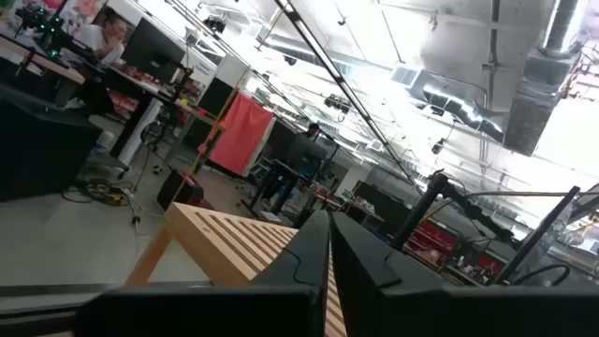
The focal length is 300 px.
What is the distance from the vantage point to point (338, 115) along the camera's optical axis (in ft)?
17.637

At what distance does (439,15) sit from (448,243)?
2.728 m

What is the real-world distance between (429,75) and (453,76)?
316mm

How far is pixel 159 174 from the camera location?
4.099 metres

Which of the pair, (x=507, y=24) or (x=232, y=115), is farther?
(x=232, y=115)

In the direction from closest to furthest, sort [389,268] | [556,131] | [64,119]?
[389,268] < [64,119] < [556,131]

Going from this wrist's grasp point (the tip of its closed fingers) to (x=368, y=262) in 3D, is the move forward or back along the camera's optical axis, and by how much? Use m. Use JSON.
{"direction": "back", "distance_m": 0.042}

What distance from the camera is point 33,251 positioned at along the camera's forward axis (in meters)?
1.606

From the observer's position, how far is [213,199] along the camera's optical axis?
4.239 m

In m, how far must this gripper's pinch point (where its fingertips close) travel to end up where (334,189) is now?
5.085

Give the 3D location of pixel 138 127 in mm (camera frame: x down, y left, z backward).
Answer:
(-467, 1758, -3228)

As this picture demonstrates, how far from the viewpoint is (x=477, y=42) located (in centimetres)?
327.5

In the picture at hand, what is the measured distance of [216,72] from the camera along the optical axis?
512.3 cm

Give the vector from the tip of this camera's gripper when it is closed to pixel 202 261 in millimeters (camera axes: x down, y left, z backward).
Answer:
(66, 104, -176)

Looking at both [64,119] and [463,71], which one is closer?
[64,119]

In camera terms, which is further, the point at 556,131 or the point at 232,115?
the point at 232,115

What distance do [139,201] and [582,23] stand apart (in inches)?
157.95

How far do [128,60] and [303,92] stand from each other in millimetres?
3127

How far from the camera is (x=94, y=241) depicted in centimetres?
197.4

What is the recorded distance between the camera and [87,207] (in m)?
2.321

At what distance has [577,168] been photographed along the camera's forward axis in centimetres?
391.9

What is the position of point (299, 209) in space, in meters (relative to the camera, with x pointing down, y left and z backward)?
(0.652, 0.039, -5.243)

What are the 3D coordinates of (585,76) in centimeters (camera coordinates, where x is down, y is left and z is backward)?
(-91.2, -271.6, -288.0)

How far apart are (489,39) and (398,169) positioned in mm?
2465

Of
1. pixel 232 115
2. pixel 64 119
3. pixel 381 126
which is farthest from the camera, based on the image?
pixel 232 115

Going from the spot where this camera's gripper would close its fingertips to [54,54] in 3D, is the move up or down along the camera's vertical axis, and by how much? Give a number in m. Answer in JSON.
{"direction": "up", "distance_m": 0.909}

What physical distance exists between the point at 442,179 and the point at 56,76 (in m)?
2.733
